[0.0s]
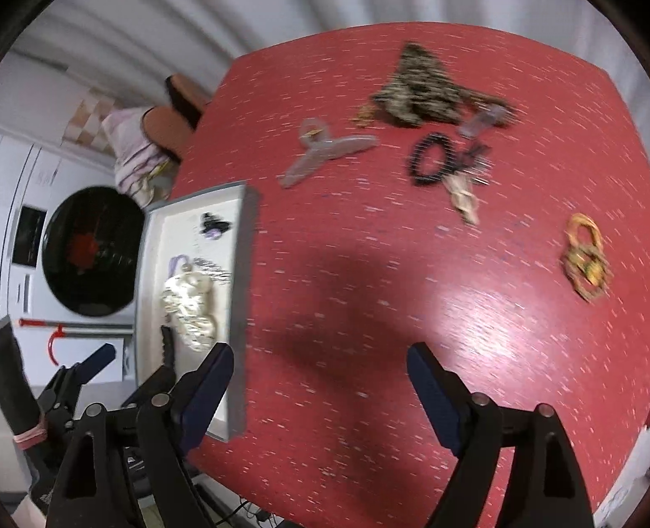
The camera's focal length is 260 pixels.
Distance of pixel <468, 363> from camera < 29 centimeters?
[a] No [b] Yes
[b]
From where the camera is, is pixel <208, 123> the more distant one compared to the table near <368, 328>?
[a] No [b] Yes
[b]
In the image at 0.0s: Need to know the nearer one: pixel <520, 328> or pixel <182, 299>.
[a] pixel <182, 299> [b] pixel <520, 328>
[b]
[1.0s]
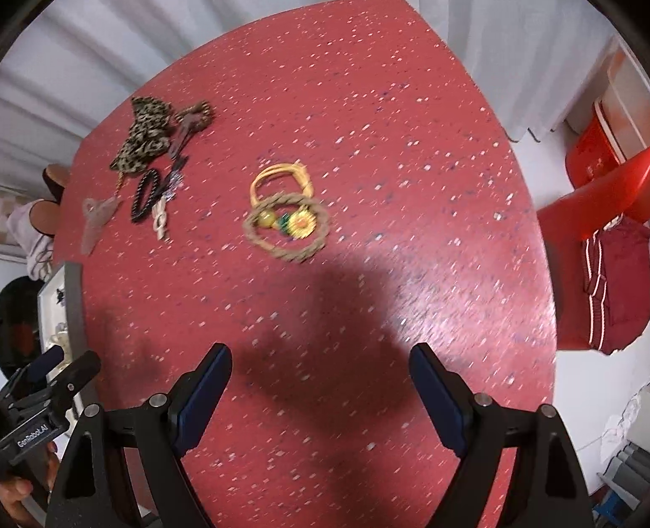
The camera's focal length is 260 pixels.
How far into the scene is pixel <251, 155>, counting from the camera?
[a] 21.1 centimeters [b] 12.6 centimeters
[a]
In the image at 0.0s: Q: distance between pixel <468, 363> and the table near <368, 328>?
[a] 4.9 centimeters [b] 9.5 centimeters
[b]
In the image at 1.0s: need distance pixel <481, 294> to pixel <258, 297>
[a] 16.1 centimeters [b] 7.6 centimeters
[a]
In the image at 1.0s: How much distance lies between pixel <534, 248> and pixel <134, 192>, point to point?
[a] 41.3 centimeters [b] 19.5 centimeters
[a]
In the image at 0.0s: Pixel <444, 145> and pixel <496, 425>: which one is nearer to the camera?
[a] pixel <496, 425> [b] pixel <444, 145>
[a]
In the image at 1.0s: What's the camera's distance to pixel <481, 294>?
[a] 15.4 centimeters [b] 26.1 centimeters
[a]
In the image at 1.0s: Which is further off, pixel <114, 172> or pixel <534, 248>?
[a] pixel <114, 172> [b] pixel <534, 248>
[a]
